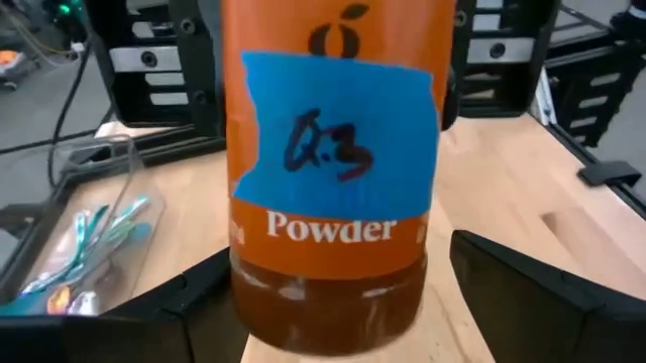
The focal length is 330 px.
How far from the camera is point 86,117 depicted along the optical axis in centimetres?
250.7

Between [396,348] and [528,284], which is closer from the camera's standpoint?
[528,284]

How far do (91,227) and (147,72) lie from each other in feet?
1.294

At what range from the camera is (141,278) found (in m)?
0.387

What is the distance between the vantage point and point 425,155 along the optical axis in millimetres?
65

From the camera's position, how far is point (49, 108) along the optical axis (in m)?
2.700

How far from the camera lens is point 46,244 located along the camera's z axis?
448 millimetres

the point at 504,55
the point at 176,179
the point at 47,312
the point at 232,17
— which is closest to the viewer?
the point at 232,17

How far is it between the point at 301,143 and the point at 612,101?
72.6cm

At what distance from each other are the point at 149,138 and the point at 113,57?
0.482 metres

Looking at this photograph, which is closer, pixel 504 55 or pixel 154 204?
pixel 504 55

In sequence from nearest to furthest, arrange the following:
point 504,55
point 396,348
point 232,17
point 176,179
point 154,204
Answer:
point 232,17 → point 504,55 → point 396,348 → point 154,204 → point 176,179

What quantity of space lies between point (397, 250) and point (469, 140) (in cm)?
44.0

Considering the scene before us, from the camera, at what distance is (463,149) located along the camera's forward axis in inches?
17.60

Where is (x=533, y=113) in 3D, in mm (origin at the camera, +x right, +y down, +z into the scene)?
(301, -104, 469)

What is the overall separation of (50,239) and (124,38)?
46.1 centimetres

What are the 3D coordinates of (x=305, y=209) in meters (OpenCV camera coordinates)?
(-0.004, 0.004, 0.061)

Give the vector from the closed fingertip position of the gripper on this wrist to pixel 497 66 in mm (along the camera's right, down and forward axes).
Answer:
(61, -69, 26)

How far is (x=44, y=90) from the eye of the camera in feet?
9.686

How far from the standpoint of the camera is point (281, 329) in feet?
0.219

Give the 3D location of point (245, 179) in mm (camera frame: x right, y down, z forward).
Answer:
(-16, -1, 64)

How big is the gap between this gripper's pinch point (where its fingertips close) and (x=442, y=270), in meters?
0.257

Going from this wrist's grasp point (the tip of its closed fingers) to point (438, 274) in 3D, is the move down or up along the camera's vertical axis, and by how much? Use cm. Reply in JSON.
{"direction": "down", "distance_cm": 7.2}

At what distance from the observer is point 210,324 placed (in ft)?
0.224

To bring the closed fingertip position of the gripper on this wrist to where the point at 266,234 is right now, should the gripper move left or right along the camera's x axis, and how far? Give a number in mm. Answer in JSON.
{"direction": "left", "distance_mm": 22}

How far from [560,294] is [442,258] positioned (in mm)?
295
